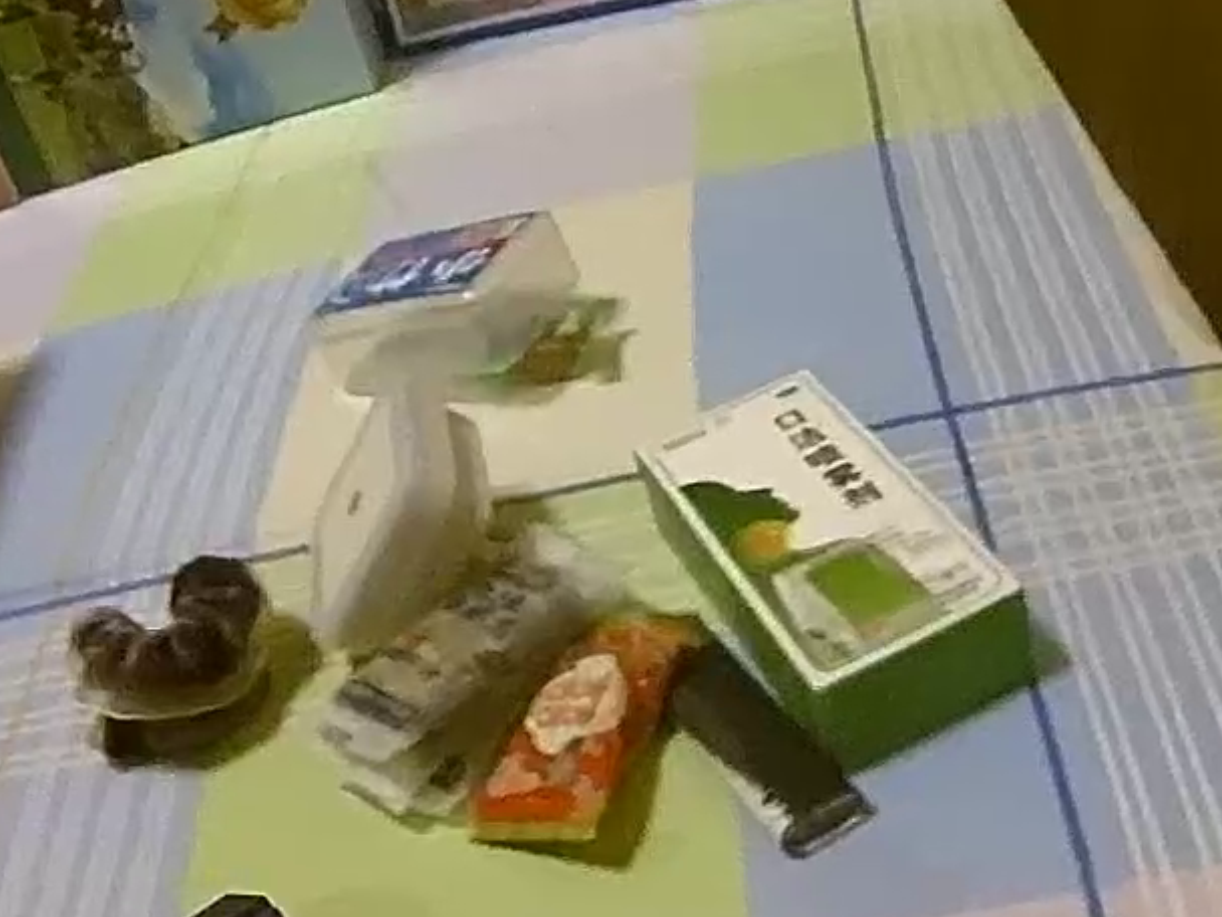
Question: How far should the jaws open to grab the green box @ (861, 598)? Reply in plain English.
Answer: From the image, the width of the green box @ (861, 598) is estimated at 0.061 m.

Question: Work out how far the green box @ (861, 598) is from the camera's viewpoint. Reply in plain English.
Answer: The range from the camera to the green box @ (861, 598) is 0.360 m.

